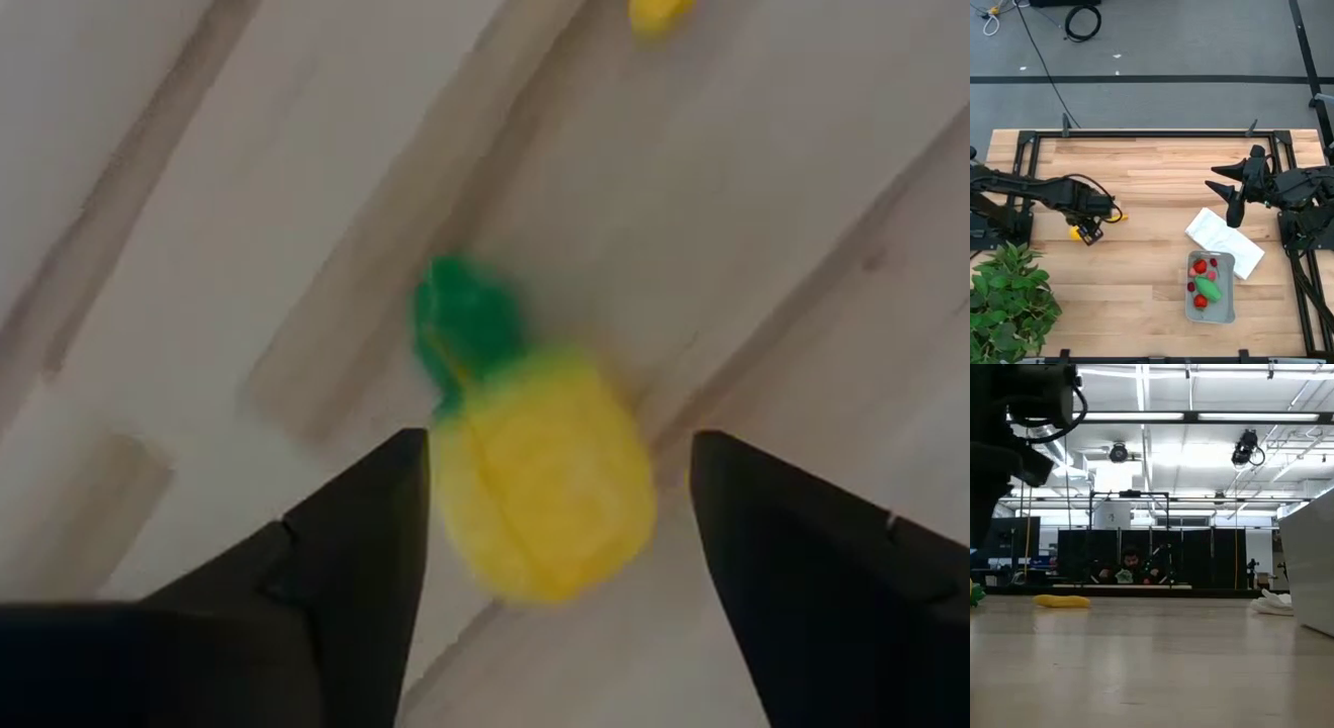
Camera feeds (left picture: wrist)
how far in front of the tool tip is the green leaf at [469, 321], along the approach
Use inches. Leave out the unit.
1.8
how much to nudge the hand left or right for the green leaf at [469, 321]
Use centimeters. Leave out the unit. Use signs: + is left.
1.6
